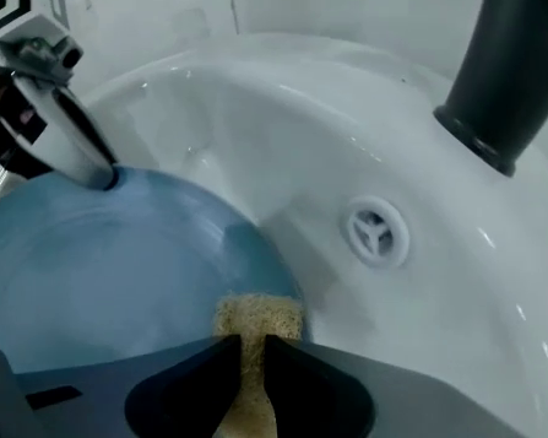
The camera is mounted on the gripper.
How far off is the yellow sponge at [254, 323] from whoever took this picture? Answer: About 10.9 centimetres.
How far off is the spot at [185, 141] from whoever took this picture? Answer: About 21.1 centimetres.
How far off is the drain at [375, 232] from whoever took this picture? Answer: About 6.5 centimetres.
